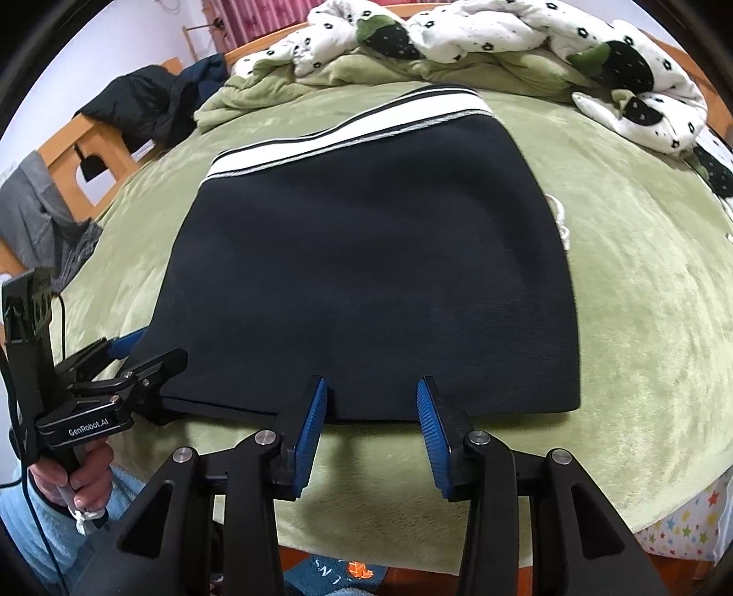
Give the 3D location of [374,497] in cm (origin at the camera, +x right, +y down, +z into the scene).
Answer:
(0.1, 9.7, 12.6)

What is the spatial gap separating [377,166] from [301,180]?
6.1cm

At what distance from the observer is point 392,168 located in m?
0.162

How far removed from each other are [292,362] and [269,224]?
0.340ft

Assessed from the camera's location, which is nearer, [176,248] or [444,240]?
[444,240]

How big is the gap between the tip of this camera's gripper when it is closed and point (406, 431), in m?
0.034

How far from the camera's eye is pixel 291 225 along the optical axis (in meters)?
0.179

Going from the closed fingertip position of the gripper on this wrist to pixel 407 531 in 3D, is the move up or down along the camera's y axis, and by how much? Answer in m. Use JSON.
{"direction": "down", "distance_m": 0.076}

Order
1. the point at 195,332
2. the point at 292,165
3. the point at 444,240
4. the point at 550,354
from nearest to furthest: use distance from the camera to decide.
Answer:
the point at 550,354
the point at 444,240
the point at 195,332
the point at 292,165

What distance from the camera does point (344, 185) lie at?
0.175 m

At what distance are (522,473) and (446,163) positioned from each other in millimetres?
158

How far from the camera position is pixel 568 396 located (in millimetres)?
108

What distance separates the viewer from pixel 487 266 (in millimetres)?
133

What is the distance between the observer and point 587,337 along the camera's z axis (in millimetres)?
140

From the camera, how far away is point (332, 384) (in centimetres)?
13.3

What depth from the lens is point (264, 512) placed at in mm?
49

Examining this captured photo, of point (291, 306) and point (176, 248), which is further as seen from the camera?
point (176, 248)

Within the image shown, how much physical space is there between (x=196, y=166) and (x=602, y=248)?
693 millimetres

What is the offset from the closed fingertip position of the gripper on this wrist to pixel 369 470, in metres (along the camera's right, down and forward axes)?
(-0.002, 0.048, 0.005)

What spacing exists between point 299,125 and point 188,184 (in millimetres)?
239

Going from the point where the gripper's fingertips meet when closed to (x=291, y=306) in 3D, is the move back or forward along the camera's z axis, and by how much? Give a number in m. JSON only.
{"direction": "forward", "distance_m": 0.026}

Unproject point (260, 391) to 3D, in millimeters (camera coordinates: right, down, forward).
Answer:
(-59, 42, 138)

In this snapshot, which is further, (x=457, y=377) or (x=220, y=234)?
(x=220, y=234)

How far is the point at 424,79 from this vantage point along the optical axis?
505mm

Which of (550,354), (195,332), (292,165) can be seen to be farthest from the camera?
(292,165)

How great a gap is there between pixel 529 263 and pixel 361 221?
98 mm

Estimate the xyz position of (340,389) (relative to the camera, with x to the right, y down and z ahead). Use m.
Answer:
(-0.015, 0.037, 0.132)
